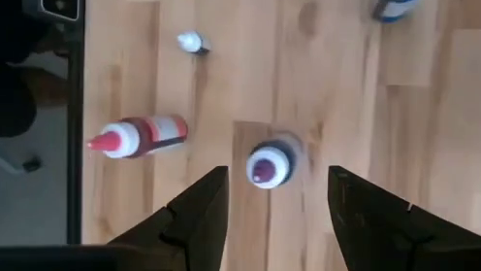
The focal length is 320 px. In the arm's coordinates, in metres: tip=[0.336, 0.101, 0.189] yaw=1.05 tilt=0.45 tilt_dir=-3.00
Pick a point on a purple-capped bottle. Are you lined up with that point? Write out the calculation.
Purple-capped bottle: pixel (271, 165)
Going straight down, the gripper lands at: (322, 143)
Gap right in the picture ≈ -0.026 m
Gap up in the picture ≈ -0.009 m
Picture right, in the arm's axes = (cos(yaw), sin(yaw)) = (cos(1.05), sin(1.05)) = (0.498, 0.867)
Picture up, in the arm's axes = (-sin(yaw), cos(yaw)) = (-0.867, 0.498)
Move = gap right × picture right + gap up × picture up = -0.026 × (0.498, 0.867) + (-0.009) × (-0.867, 0.498) = (-0.005, -0.027) m
Goal = tip + move = (0.336, 0.101) + (-0.005, -0.027) = (0.331, 0.074) m
Length of the move = √((-0.005)² + (-0.027)²) = 0.027 m
Lined up (within 0.02 m)? 0.027 ≥ 0.02, so no
